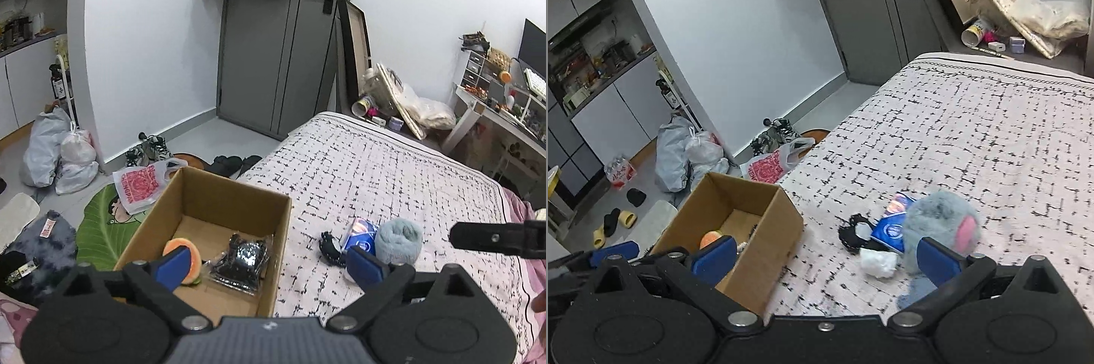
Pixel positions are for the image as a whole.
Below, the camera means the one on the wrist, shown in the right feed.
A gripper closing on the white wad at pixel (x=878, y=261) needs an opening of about 4.3 centimeters.
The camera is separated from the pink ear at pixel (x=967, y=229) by 27.2 centimeters.
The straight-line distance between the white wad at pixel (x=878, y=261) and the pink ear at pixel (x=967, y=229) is 10.6 centimeters.
